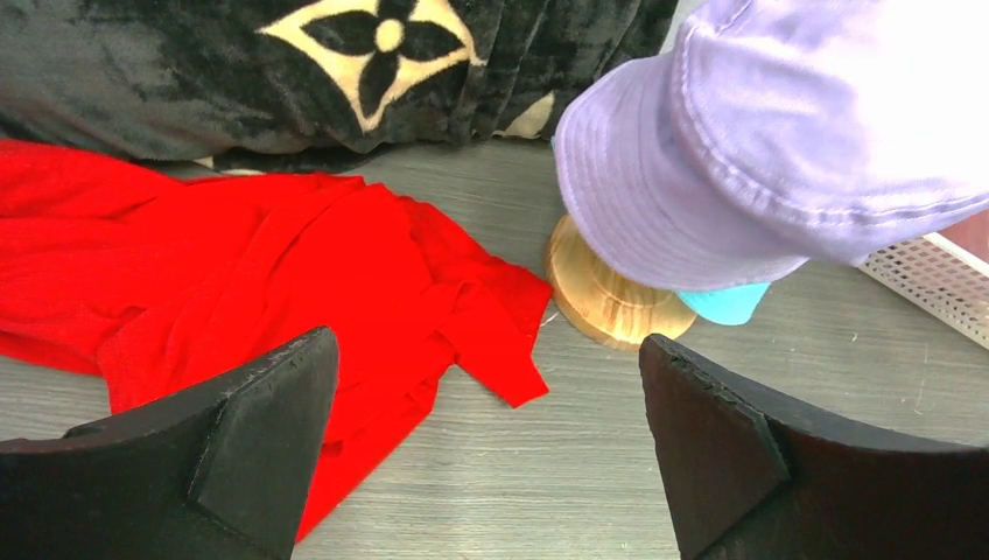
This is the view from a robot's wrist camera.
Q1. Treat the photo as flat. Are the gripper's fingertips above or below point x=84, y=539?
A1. In the photo, the gripper's fingertips are above point x=84, y=539.

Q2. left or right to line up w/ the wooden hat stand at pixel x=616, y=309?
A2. Pretty sure it's right.

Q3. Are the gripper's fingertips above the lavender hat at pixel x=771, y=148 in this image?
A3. No.

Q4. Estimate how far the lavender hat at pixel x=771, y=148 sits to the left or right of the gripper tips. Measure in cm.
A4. 10.5 cm to the right, roughly.

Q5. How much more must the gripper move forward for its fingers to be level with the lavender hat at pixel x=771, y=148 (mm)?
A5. About 75 mm along the axis.

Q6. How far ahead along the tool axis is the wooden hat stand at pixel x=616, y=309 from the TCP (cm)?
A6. 18.1 cm in the pointing direction.

